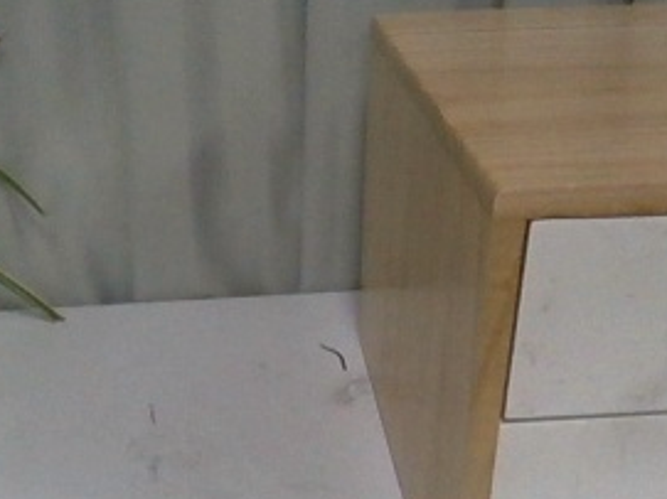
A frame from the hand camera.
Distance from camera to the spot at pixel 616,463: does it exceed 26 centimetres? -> yes
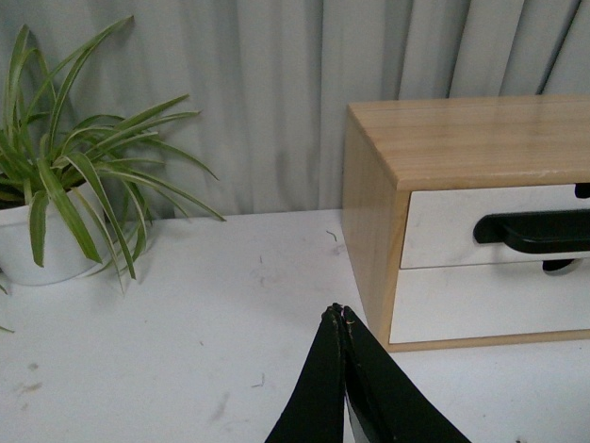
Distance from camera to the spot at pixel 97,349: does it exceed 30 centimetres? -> yes
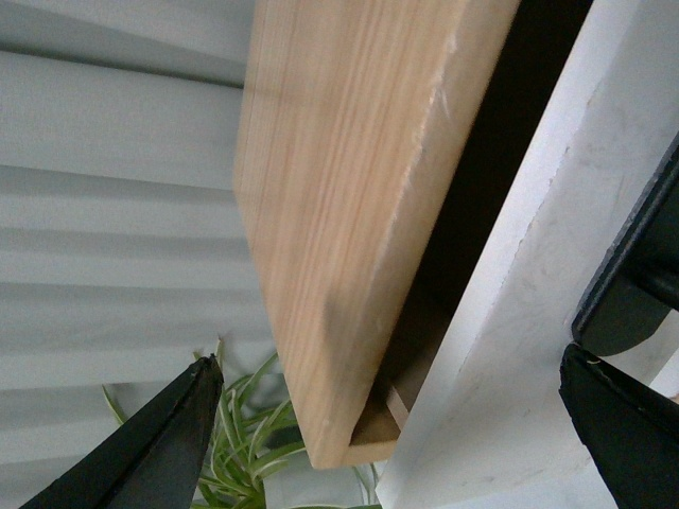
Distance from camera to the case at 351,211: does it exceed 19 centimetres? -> no
